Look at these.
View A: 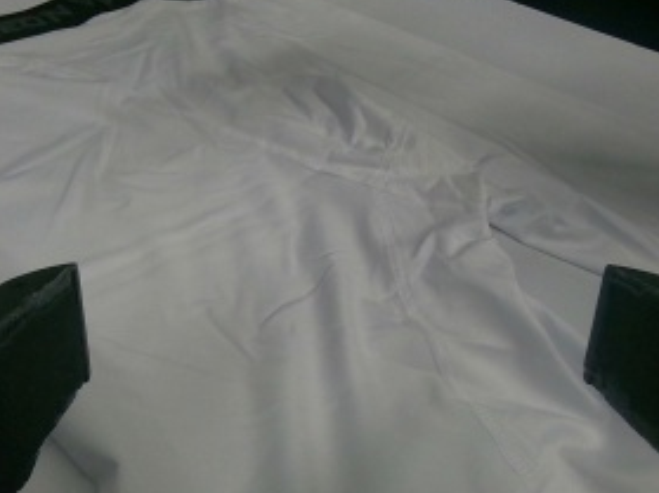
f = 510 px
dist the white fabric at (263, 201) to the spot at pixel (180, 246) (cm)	4.7
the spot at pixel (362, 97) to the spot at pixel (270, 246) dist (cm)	15.3
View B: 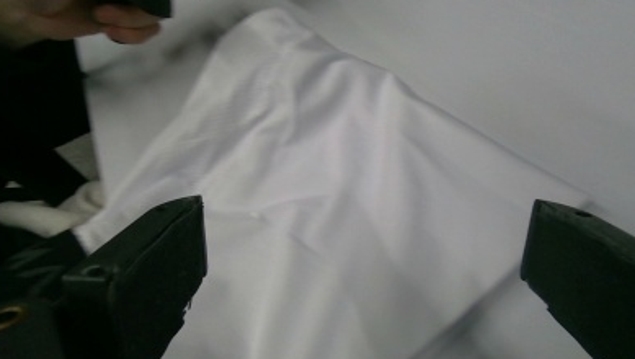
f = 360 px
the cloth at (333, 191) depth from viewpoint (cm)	18.2
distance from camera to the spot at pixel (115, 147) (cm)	28.5
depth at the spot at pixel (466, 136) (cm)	16.8
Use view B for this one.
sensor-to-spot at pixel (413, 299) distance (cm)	14.1
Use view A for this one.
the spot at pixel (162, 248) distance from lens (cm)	20.2
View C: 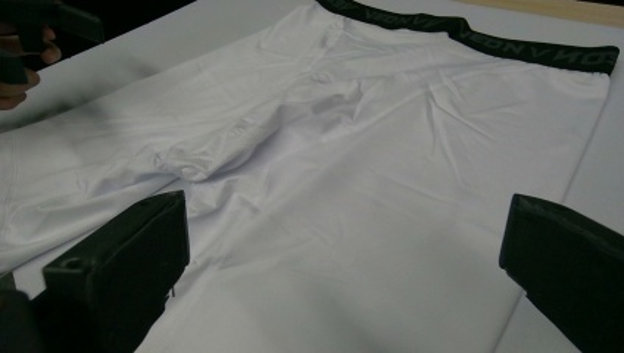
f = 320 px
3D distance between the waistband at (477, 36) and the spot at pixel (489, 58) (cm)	4.0
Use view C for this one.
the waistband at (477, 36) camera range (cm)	31.6
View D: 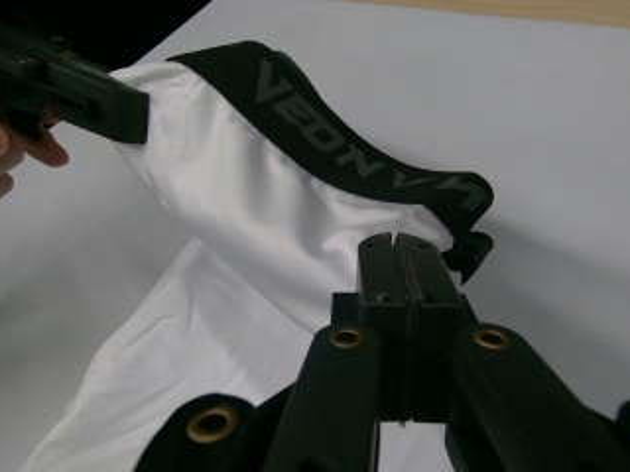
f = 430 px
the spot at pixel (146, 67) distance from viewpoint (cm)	18.6
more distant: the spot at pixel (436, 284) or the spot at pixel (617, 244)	spot at pixel (617, 244)
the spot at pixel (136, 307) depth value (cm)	29.1
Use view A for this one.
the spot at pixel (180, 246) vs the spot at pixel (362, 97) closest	spot at pixel (180, 246)
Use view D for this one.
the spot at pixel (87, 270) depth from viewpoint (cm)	34.5
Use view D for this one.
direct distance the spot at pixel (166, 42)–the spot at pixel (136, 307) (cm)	43.6
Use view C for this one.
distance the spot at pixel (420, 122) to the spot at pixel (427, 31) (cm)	14.6
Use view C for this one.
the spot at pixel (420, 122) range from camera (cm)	24.9
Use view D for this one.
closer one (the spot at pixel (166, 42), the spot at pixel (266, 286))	spot at pixel (266, 286)
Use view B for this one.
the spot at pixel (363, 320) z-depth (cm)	14.4
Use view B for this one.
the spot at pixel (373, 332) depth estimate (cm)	14.1
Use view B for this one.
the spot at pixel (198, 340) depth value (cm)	17.0
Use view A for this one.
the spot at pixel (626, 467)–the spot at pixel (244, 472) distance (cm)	12.6
